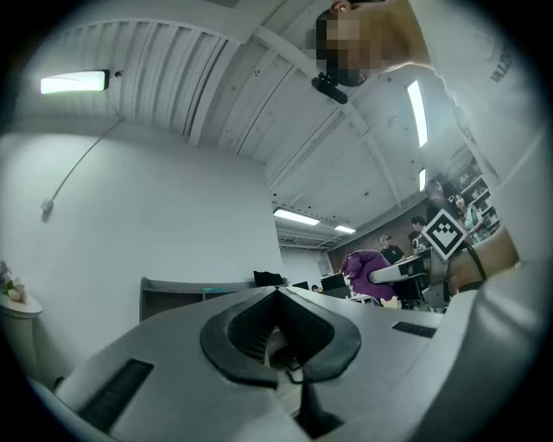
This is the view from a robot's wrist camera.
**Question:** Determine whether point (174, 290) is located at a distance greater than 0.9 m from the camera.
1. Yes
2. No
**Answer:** 2

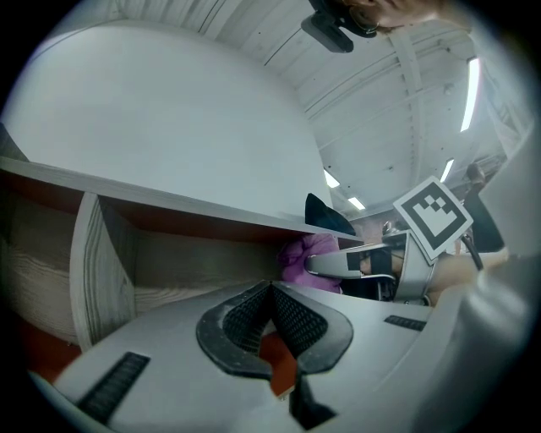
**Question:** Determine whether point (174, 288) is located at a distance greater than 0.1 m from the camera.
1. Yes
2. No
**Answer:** 1

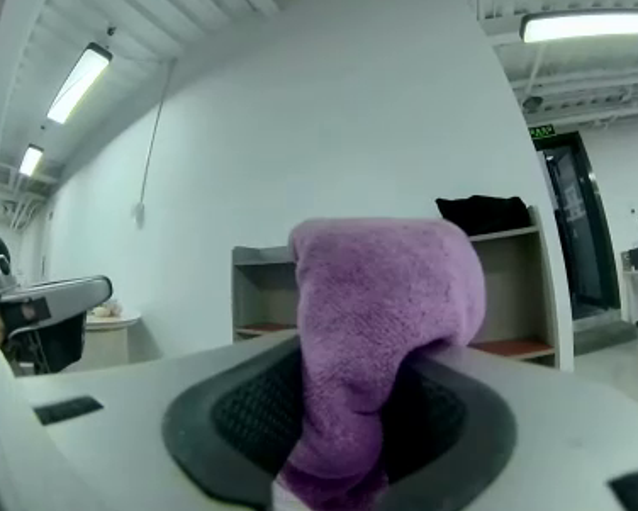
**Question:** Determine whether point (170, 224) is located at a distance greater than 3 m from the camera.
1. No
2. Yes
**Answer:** 1

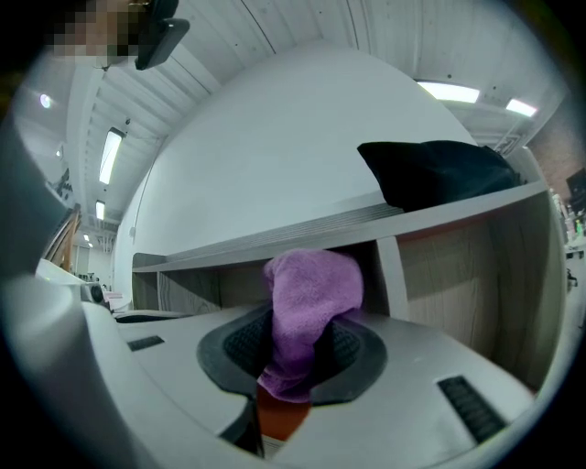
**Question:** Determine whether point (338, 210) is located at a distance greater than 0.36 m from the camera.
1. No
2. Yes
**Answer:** 1

